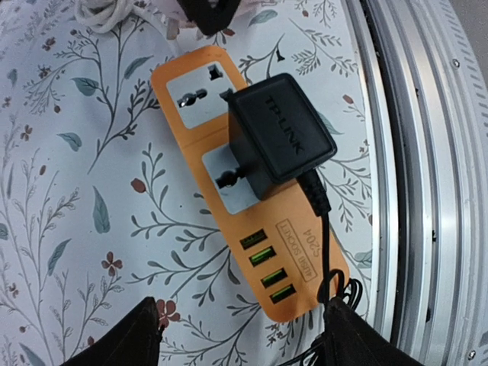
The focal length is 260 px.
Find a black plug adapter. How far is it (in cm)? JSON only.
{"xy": [280, 139], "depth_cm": 8.2}
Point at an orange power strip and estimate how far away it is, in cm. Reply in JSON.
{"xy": [273, 236], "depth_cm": 12.3}
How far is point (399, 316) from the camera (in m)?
0.151
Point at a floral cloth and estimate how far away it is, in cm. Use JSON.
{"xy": [107, 224], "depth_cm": 15.1}
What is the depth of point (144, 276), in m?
0.146
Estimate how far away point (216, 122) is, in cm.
13.3
